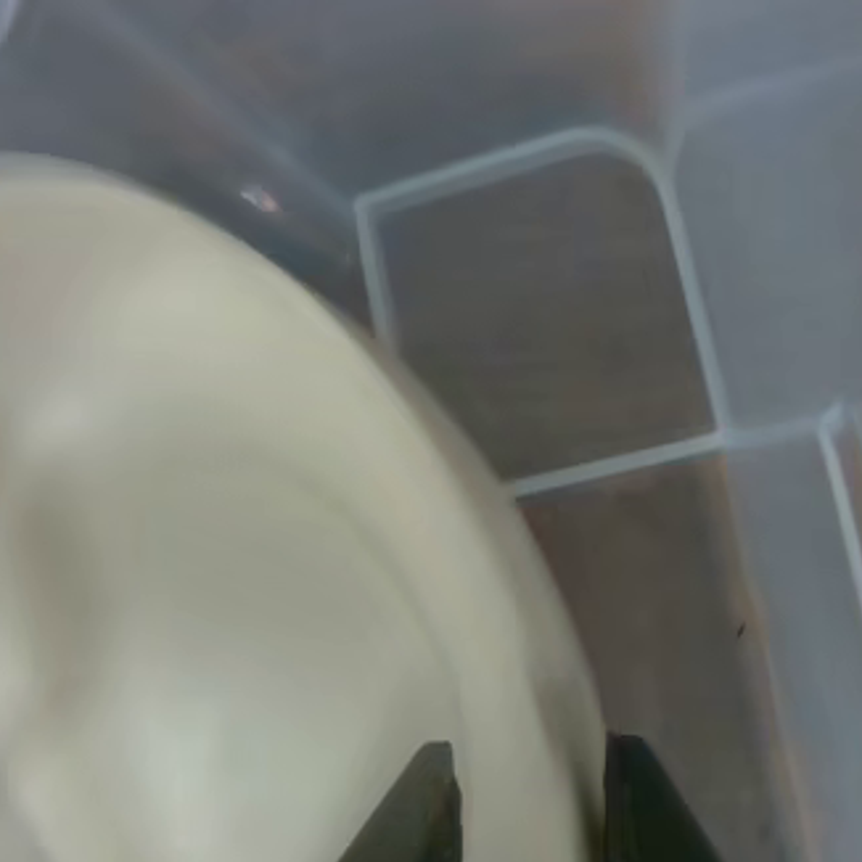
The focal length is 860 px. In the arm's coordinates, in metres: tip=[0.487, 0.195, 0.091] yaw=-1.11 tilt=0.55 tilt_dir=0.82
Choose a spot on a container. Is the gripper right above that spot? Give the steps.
Container: at (717, 228)
Going straight down, the gripper lands at: (600, 666)
Offset right in the picture ≈ 0.026 m
Offset up in the picture ≈ 0.097 m
Picture right, in the arm's axes = (cos(yaw), sin(yaw)) = (cos(-1.11), sin(-1.11)) = (0.445, -0.896)
Picture up, in the arm's axes = (-sin(yaw), cos(yaw)) = (0.896, 0.445)
Move = offset right × picture right + offset up × picture up = 0.026 × (0.445, -0.896) + 0.097 × (0.896, 0.445) = (0.098, 0.020) m
New position = tip + move = (0.487, 0.195) + (0.098, 0.020) = (0.585, 0.215) m
Distance to move = √(0.098² + 0.020²) = 0.100 m
Lined up (within 0.02 m)? 0.100 ≥ 0.02, so no
